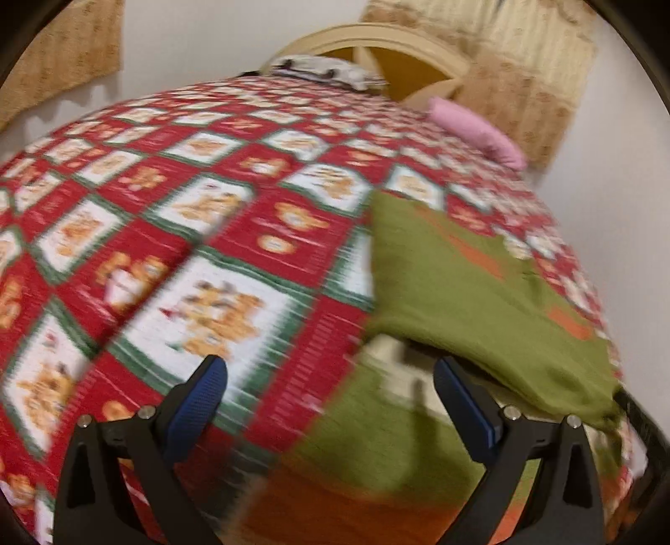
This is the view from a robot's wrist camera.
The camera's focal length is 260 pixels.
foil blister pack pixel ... not in view
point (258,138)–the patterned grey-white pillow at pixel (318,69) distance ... 1.162 metres
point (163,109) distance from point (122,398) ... 0.583 metres
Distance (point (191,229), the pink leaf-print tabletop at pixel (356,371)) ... not found
